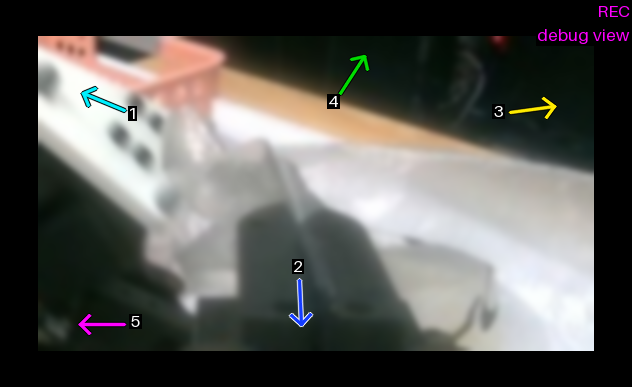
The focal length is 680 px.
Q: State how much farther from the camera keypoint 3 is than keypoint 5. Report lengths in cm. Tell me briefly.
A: Seen from the camera, keypoint 3 lies further off than keypoint 5 by about 174 cm.
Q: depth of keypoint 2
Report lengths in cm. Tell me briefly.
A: From where the picture was taken, keypoint 2 is about 8 cm away.
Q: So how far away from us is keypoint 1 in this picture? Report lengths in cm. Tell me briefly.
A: The camera is separated from keypoint 1 by 16 cm.
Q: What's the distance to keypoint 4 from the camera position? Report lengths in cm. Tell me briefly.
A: The distance from the camera to keypoint 4 is 167 cm.
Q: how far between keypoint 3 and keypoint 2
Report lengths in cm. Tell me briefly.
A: A straight line from keypoint 3 to keypoint 2 would be 198 cm long.
